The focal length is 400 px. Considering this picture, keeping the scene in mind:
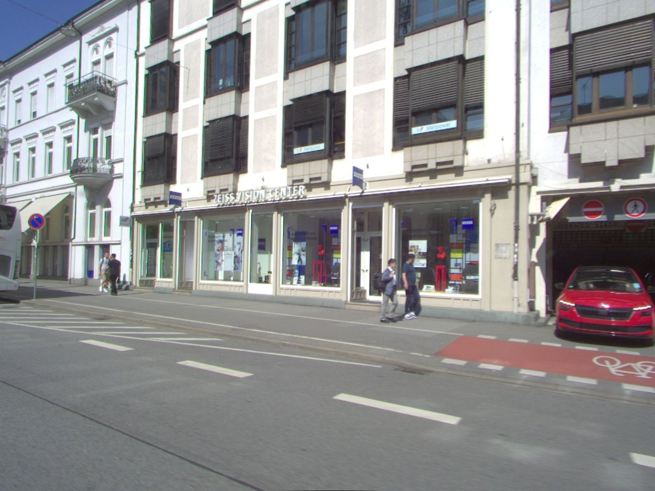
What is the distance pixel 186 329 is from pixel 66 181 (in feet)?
66.1

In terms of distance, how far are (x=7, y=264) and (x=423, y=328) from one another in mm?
14702

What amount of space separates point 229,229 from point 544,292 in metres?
12.9

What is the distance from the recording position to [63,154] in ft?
81.8

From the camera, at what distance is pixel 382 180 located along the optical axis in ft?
42.1

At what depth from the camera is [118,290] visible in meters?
17.1

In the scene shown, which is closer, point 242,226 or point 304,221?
point 304,221

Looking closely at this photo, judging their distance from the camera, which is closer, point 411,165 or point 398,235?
point 411,165

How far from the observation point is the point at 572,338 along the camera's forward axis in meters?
8.82

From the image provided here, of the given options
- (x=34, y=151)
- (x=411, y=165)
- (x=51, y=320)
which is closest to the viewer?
(x=51, y=320)

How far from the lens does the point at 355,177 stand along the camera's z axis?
12.4 meters

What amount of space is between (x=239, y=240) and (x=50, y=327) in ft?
28.1

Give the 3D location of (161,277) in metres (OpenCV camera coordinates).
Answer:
(-7.88, 1.44, 19.08)

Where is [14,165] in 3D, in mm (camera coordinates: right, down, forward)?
(-22208, -5458, 28798)

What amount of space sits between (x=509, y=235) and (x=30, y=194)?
30.0m

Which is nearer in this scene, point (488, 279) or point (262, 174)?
point (488, 279)

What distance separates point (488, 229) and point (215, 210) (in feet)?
35.4

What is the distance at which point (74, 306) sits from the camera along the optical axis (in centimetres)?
1308

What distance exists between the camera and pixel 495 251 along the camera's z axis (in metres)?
10.9

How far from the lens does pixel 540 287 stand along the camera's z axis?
36.7 ft

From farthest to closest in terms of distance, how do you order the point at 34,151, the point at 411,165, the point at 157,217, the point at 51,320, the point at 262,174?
the point at 34,151 → the point at 157,217 → the point at 262,174 → the point at 411,165 → the point at 51,320

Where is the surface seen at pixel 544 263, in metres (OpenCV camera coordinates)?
(6.06, 0.47, 11.19)

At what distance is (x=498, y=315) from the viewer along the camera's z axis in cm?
1062
